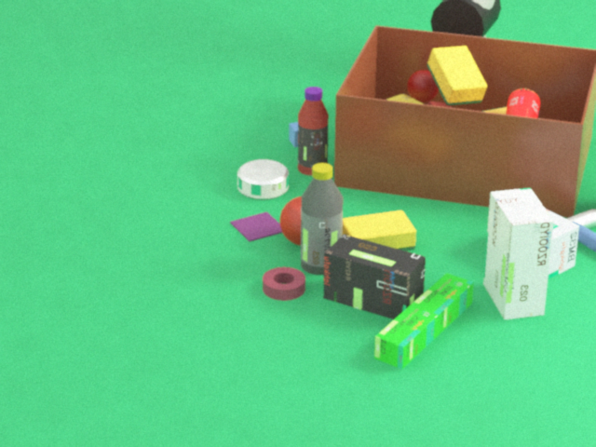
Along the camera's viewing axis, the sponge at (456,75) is 2.63 m out.
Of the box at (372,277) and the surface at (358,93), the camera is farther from the surface at (358,93).
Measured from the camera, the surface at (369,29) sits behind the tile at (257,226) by 0.70 m.
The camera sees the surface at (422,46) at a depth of 2.77 m.
